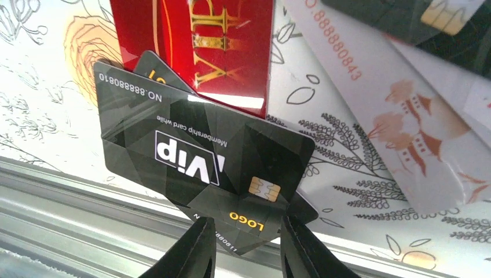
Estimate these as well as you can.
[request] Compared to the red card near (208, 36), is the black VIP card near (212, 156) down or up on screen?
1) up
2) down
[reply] 2) down
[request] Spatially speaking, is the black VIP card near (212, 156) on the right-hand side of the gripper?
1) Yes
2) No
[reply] 2) No
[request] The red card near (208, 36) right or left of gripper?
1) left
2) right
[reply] 1) left
